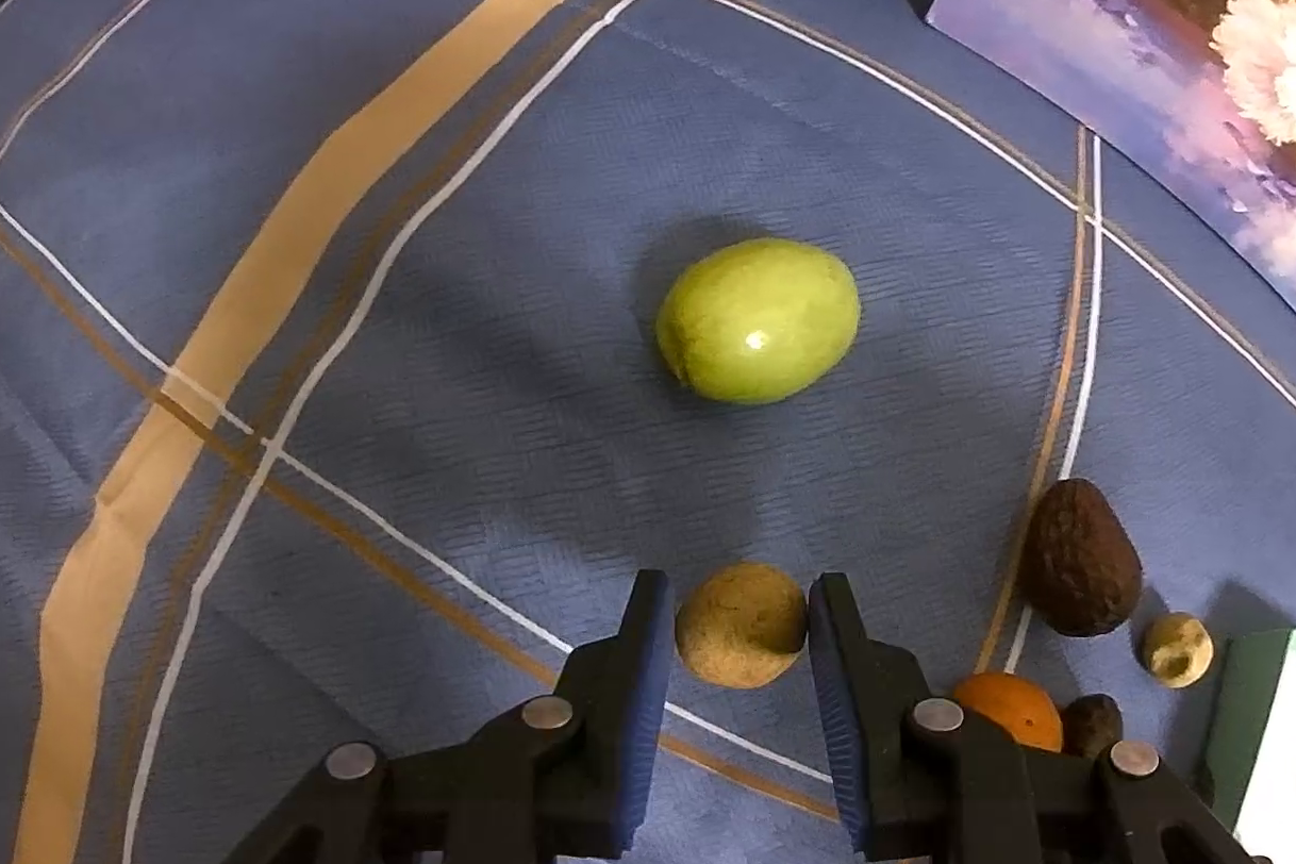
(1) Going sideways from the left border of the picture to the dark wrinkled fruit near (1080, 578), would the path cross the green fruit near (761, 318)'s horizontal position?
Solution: yes
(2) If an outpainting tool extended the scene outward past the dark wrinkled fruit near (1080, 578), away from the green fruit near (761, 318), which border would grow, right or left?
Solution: right
